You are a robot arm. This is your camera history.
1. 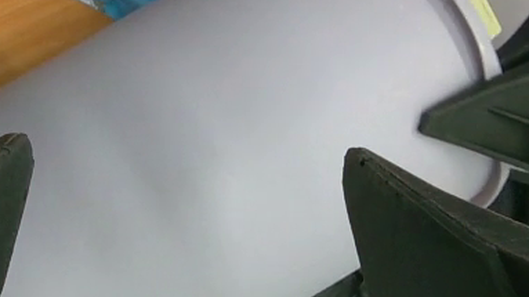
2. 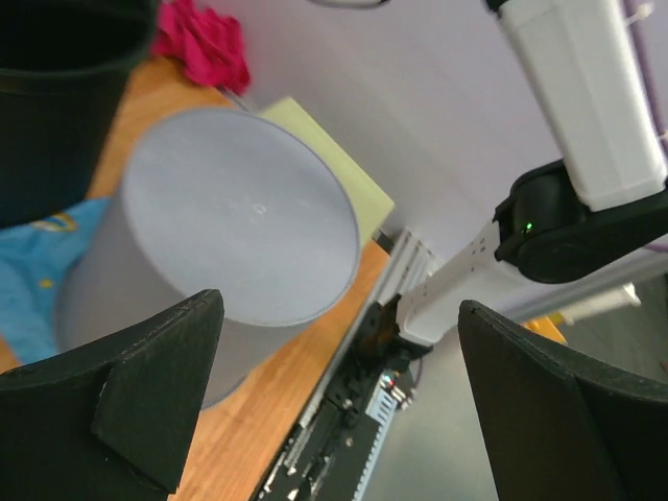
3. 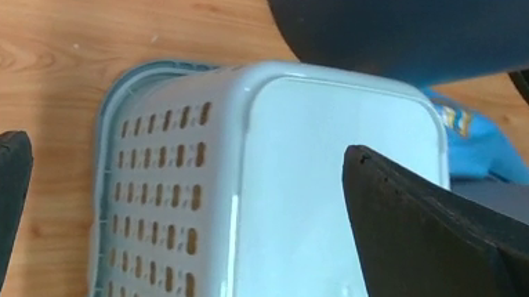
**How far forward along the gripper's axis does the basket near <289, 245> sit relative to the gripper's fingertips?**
Roughly 0.029 m ahead of the tips.

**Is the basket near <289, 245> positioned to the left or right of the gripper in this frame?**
For the basket near <289, 245>, it's right.

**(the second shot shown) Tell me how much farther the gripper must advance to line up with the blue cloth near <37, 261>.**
0.191 m from the fingertips.

